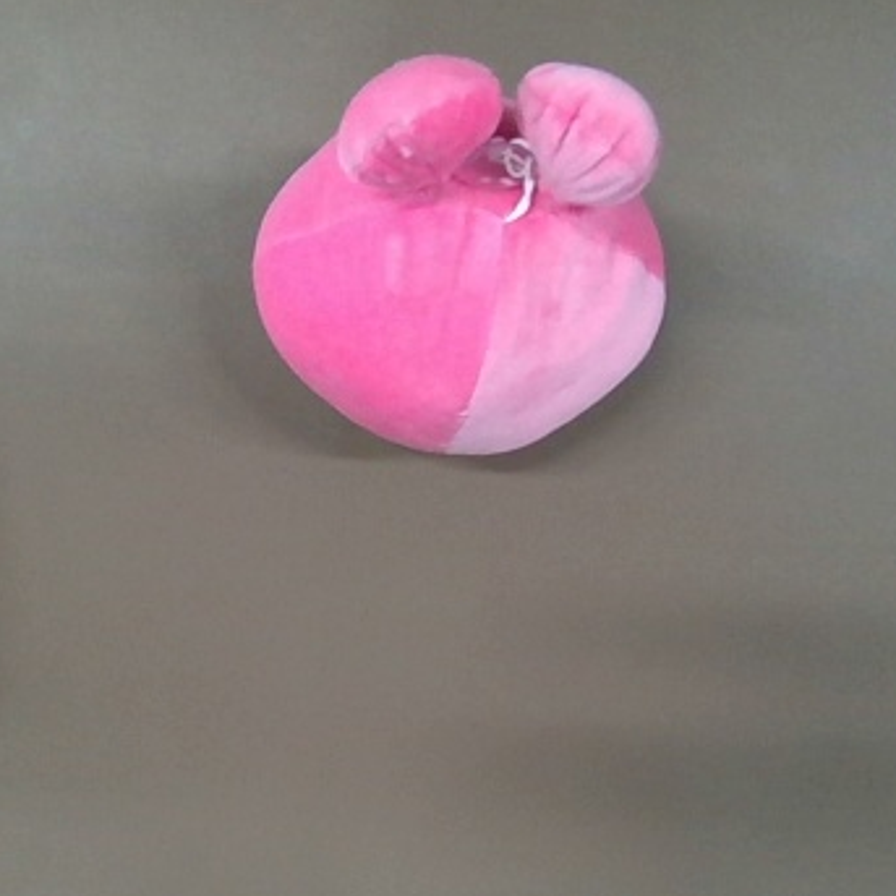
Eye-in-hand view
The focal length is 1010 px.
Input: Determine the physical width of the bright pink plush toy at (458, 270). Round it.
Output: Best guess: 17 cm.
